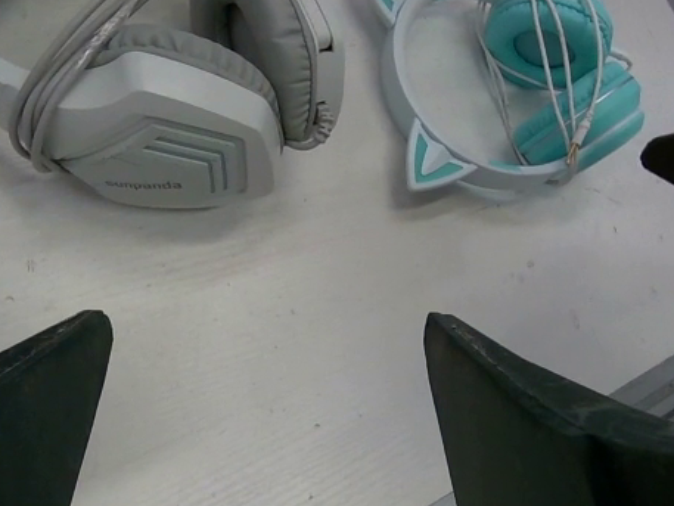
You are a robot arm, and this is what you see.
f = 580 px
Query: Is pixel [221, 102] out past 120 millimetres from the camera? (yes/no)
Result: yes
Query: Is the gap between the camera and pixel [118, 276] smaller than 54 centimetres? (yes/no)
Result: yes
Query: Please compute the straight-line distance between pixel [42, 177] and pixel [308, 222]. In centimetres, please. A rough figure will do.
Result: Roughly 16 centimetres.
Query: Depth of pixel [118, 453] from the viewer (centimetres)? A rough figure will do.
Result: About 28 centimetres from the camera.
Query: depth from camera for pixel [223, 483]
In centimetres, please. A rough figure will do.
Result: Looks like 29 centimetres.
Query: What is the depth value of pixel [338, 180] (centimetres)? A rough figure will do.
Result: Roughly 38 centimetres.
